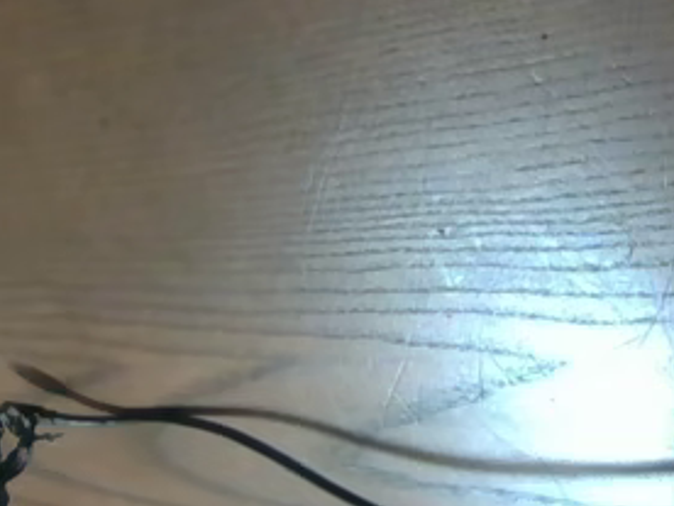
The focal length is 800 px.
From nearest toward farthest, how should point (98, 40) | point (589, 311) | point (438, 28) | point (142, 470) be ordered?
point (438, 28) < point (589, 311) < point (98, 40) < point (142, 470)

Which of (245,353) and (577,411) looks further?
(245,353)

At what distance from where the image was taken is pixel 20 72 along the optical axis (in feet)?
1.014

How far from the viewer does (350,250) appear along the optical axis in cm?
28.9

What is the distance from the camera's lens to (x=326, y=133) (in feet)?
0.895

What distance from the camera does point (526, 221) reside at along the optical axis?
0.260 m

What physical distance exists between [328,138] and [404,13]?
51mm

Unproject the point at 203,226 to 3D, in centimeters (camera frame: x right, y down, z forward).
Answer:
(-5.1, -1.1, 30.8)

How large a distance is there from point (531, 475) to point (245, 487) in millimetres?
128

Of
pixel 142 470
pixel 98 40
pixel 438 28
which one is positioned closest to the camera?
pixel 438 28

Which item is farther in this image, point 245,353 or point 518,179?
point 245,353

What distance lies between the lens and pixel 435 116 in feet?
0.841

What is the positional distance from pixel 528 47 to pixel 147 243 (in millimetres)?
169

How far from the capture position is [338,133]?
0.890 ft

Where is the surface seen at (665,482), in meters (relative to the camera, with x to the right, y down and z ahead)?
(0.117, 0.081, 0.281)

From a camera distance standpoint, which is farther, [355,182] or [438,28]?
[355,182]

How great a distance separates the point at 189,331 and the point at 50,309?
70 millimetres

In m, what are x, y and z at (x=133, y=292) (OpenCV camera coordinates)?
(-0.084, 0.016, 0.334)

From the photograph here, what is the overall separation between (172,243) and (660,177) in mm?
183

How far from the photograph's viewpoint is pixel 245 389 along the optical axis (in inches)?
13.17

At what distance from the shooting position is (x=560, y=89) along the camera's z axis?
0.782 feet

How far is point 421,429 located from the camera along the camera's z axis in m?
0.310

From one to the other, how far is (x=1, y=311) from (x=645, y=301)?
27.6cm
